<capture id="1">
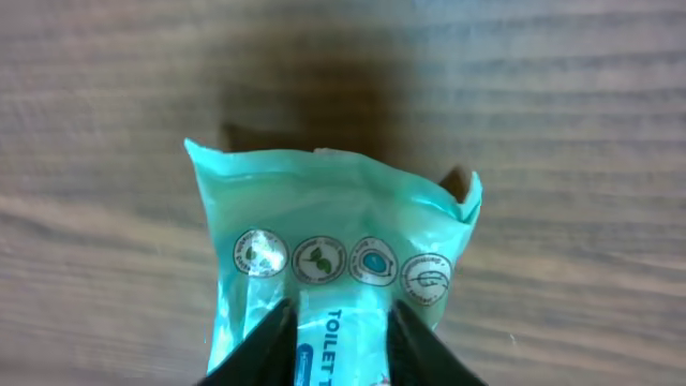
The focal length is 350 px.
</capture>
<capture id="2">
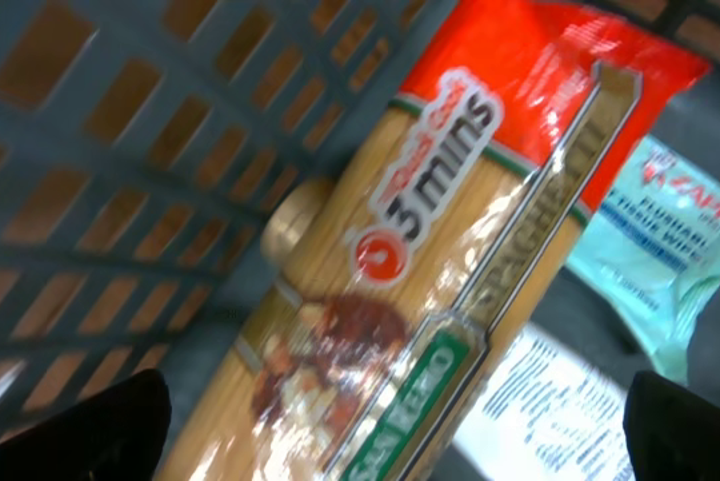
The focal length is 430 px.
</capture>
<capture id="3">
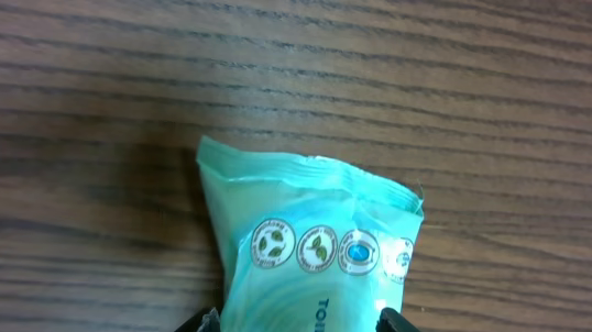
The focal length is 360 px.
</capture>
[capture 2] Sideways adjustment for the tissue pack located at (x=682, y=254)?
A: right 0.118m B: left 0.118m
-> A
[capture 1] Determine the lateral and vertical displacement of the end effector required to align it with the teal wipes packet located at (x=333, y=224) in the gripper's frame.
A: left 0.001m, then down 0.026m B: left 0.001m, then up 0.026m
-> B
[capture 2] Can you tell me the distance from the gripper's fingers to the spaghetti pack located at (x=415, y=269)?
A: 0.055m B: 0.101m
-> A
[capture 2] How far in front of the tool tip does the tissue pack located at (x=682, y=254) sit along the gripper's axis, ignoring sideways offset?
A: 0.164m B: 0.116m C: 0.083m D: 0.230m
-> C
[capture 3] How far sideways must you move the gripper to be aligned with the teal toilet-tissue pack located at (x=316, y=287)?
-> Right 0.006m
